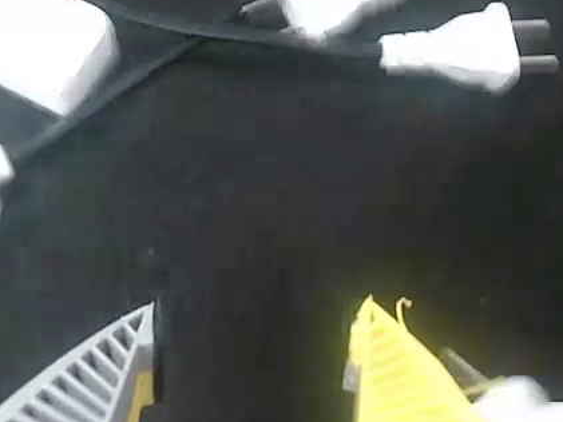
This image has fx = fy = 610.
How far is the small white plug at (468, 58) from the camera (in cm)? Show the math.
Actual size ≈ 2.1 cm
Edges: (456, 18), (477, 85)
Apparent size = √((477 − 456)² + (85 − 18)²) = 70 px
Depth = focal length × actual size ÷ apparent size = 610 × 2.1 ÷ 70 = 18.3 cm
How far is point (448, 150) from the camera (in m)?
0.184
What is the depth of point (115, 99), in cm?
18.7
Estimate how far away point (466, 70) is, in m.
0.184
